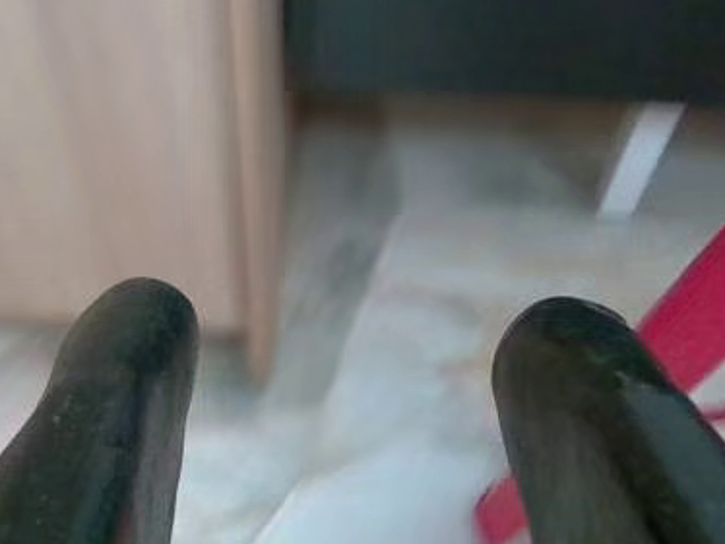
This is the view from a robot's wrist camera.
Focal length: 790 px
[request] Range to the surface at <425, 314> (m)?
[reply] 0.82 meters
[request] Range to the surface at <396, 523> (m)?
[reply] 0.66 meters
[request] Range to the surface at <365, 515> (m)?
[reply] 0.66 meters
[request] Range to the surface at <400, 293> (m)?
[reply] 0.83 meters
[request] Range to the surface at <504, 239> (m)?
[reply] 0.89 meters
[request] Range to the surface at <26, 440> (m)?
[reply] 0.07 meters
